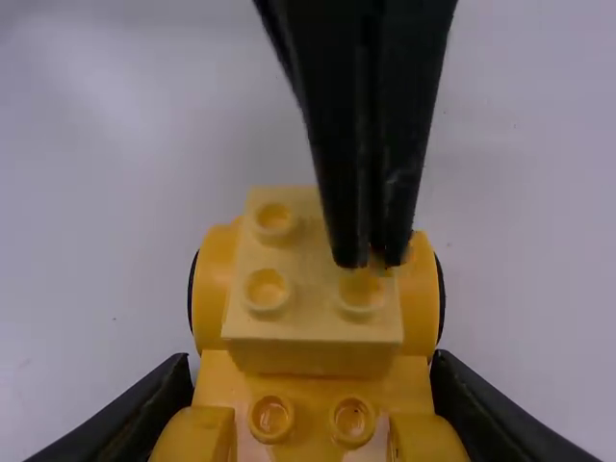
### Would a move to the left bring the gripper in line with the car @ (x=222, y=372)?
Yes

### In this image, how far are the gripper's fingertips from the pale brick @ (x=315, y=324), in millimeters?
31 millimeters

